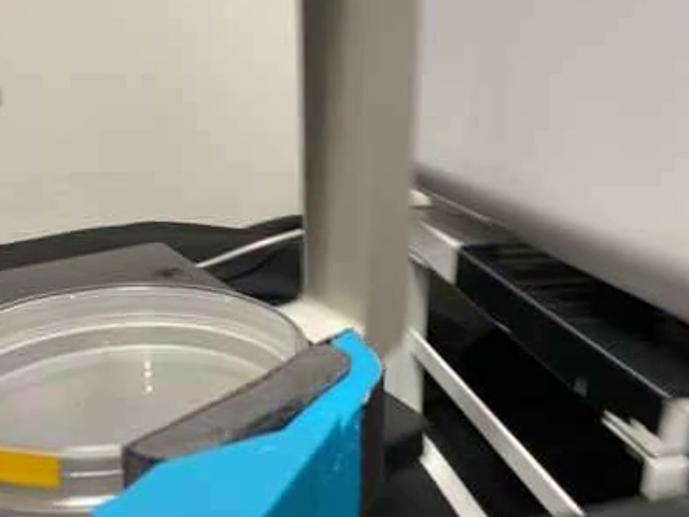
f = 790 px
| the surface at (477, 37) z distance from camera (m) | 0.369 |
| the surface at (355, 113) z distance from camera (m) | 0.241 |
| the surface at (682, 400) z distance from camera (m) | 0.236 |
